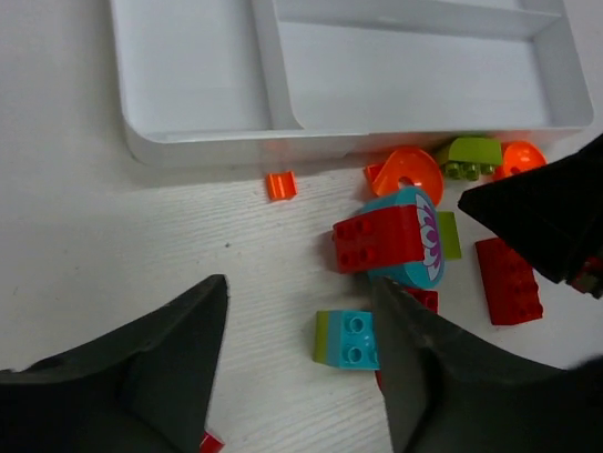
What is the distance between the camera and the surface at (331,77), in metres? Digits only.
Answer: 0.305
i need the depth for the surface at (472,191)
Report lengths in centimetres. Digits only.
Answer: 25.8
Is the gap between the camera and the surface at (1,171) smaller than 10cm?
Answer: no
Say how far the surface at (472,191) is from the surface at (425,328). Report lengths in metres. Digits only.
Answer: 0.187
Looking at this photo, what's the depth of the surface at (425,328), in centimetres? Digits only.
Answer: 9.4
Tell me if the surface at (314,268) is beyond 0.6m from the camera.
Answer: no
